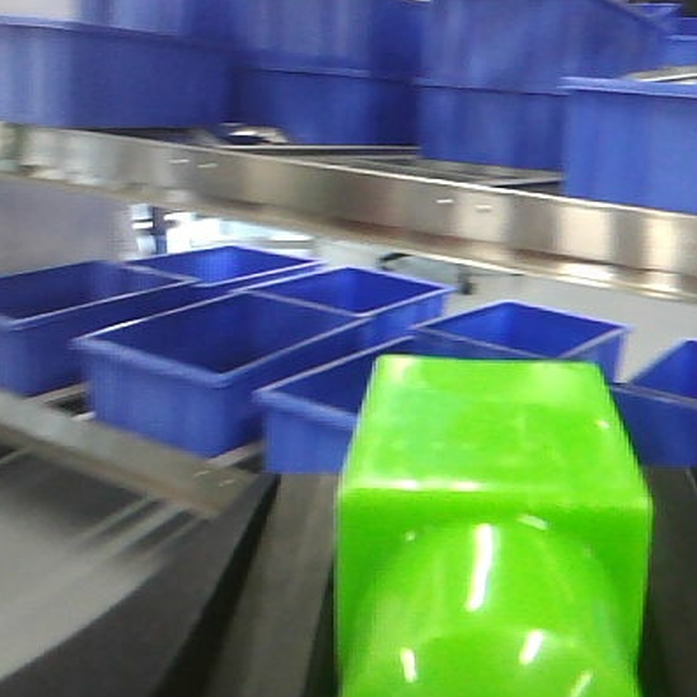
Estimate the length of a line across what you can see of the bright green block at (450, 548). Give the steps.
Real size ≈ 3.2 cm
Edges: (336, 547), (650, 550)
Apparent size = sqrt((650 - 336)^2 + (550 - 547)^2) = 314 px
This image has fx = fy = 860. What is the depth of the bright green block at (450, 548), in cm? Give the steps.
Depth = focal length * real size / apparent size = 860 * 3.2 / 314 = 8.8 cm
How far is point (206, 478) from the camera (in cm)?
146.8
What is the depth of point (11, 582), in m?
1.812
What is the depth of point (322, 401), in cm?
152.5
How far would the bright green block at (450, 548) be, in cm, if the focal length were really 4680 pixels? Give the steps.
Depth = focal length * real size / apparent size = 4680 * 3.2 / 314 = 47.7 cm
